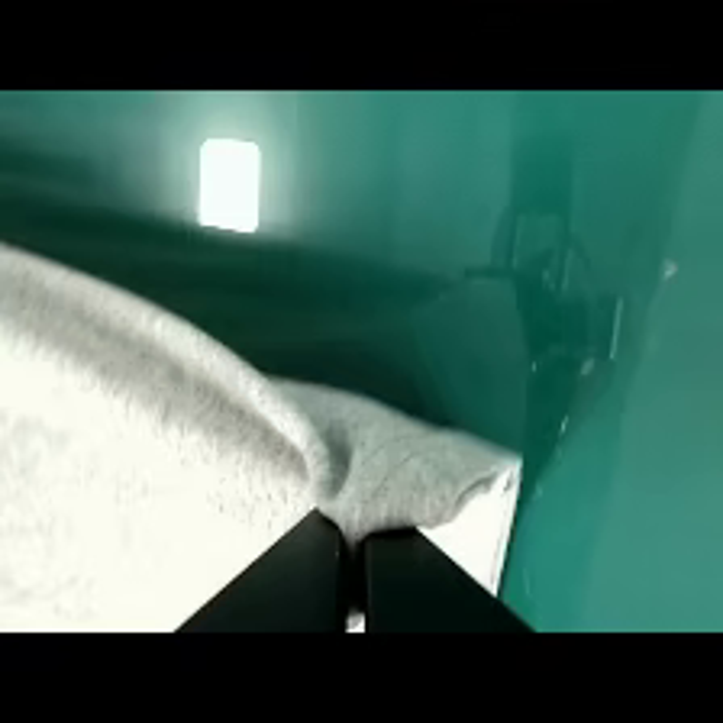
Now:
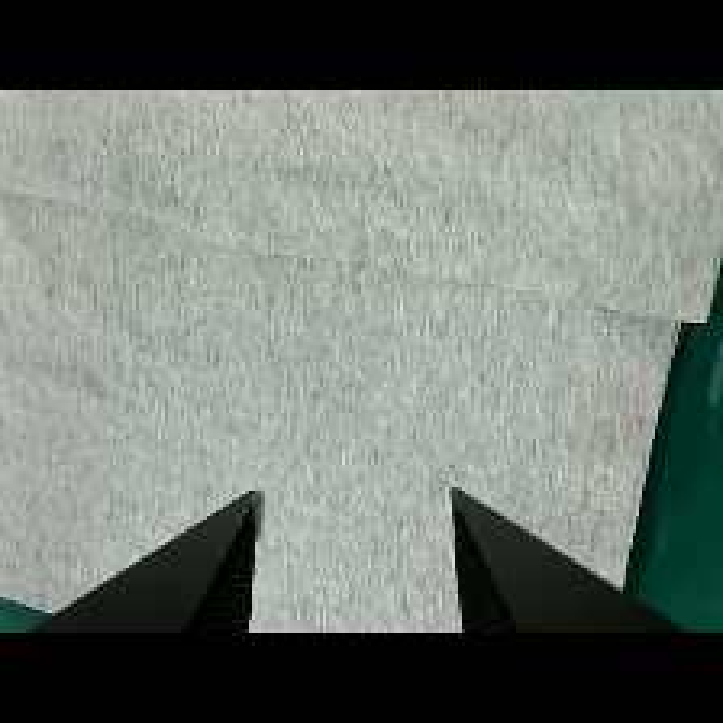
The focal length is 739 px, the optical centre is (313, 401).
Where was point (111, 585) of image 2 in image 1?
on the gripper
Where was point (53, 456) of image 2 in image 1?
out of view
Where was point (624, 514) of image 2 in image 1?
out of view
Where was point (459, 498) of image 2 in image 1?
on the gripper
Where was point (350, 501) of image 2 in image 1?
out of view
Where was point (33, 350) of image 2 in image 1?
out of view
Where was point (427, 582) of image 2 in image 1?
out of view
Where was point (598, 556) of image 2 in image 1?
out of view
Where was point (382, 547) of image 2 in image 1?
out of view
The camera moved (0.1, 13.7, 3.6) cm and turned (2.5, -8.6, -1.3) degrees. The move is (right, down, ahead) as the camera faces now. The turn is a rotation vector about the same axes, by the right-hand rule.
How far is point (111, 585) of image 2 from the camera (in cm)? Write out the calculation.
Match in image 1: it moves with the camera, so can't triangulate
Estimated depth ≈ 11.8 cm
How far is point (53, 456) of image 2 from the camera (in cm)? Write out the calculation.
Match in image 1: out of view, so can't triangulate
Estimated depth ≈ 37.6 cm
